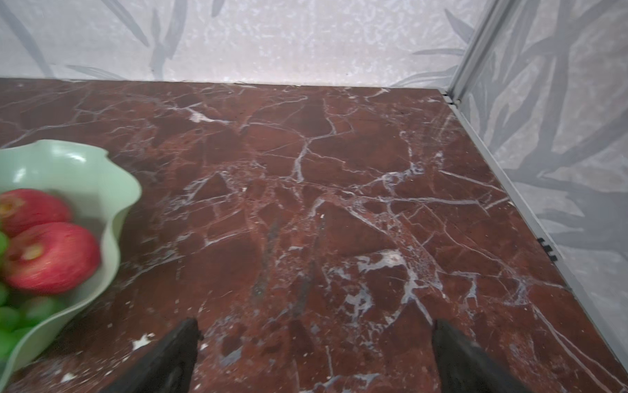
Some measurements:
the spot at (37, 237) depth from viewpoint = 18.7 cm
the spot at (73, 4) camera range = 37.3 cm
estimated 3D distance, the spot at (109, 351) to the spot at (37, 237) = 10.4 cm
